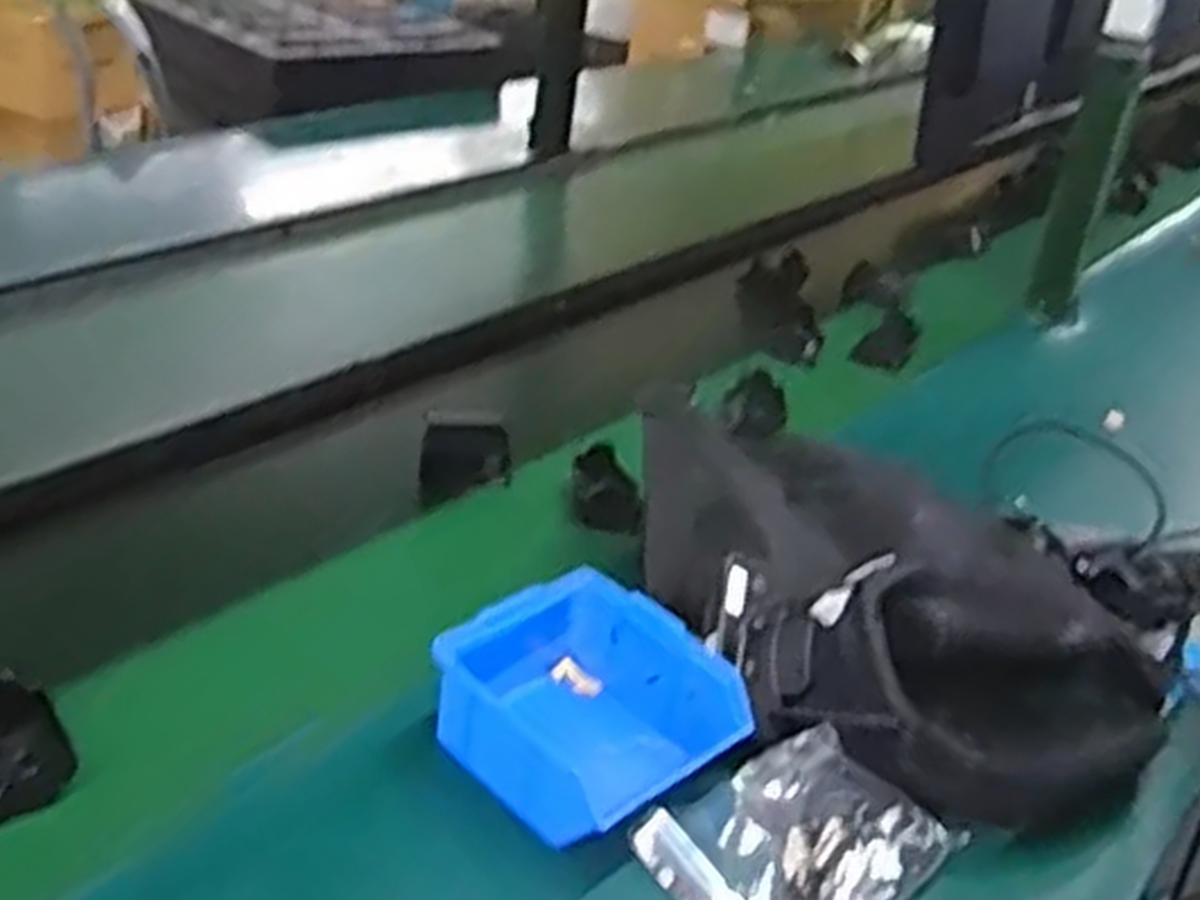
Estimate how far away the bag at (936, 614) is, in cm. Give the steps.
Endpoints: (643, 509), (1164, 743)
Physical span ≈ 36.2 cm
Span in pixels = √((1164 - 643)² + (743 - 509)²) = 571 px
Focal length ≈ 1290 px
Depth = focal length × physical span / span in pixels = 1290 × 36.2 / 571 = 81.8 cm
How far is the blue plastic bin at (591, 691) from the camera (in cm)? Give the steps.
Endpoints: (465, 770), (685, 626)
Physical span ≈ 14.9 cm
Span in pixels = √((685 - 465)² + (770 - 626)²) = 263 px
Depth = focal length × physical span / span in pixels = 1290 × 14.9 / 263 = 73.1 cm
